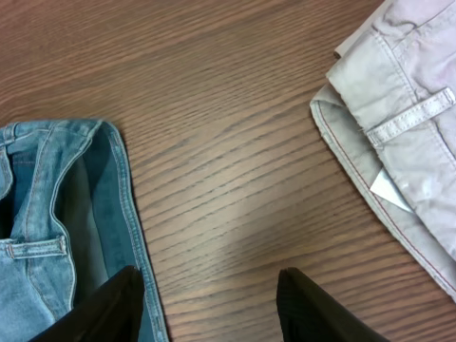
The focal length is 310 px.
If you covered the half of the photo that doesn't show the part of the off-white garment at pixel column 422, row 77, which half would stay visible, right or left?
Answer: right
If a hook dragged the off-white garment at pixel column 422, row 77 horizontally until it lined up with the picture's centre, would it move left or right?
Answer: left
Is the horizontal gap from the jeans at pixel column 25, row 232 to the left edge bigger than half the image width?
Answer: no
